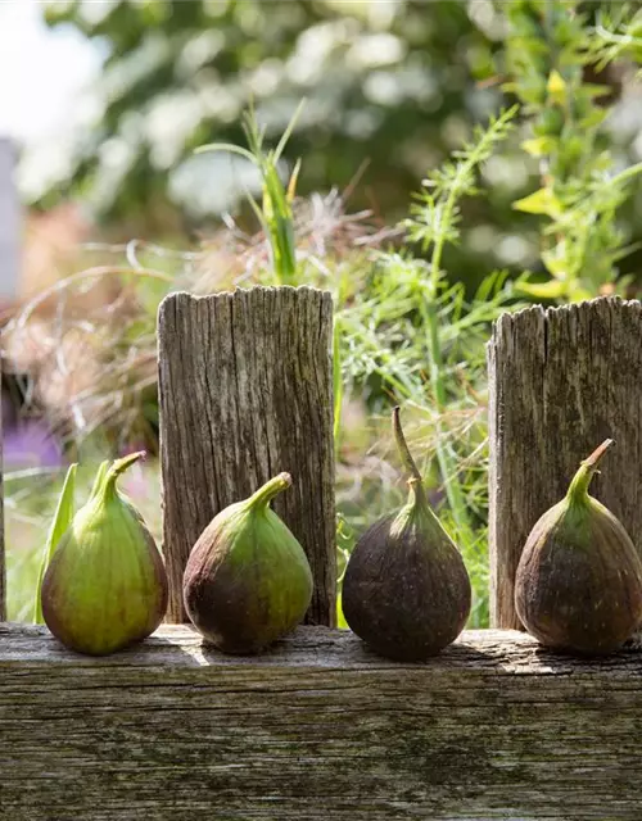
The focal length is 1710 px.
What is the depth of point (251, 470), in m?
0.732
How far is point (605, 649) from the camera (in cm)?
68.7
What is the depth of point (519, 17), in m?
0.953
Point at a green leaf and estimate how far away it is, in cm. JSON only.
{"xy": [57, 534], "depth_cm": 75.6}
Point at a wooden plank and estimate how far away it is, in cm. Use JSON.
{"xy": [248, 421], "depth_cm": 73.0}
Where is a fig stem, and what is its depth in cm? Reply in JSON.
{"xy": [405, 448], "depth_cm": 68.7}
